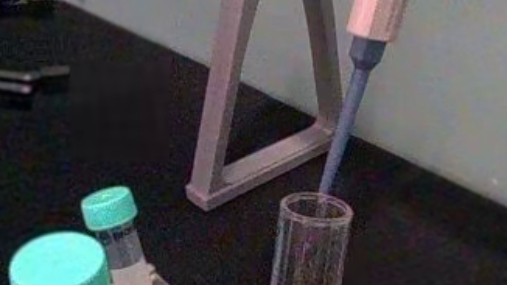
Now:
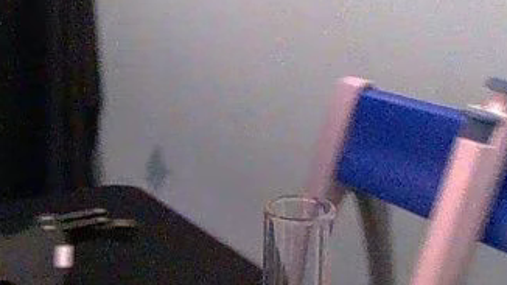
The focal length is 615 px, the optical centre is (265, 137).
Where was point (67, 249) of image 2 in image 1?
out of view
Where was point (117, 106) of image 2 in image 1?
out of view
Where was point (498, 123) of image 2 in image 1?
out of view
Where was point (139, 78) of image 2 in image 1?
out of view
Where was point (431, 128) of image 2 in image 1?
out of view
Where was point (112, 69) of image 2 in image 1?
out of view
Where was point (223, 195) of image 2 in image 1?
out of view
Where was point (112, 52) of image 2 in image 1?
out of view
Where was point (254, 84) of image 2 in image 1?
out of view
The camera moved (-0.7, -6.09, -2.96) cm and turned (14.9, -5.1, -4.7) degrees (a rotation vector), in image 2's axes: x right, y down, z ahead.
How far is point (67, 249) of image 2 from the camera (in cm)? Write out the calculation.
Same point in image 1: out of view, so can't triangulate
Depth ≈ 45.4 cm
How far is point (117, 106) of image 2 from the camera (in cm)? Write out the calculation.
Same point in image 1: out of view, so can't triangulate
Depth ≈ 102.8 cm
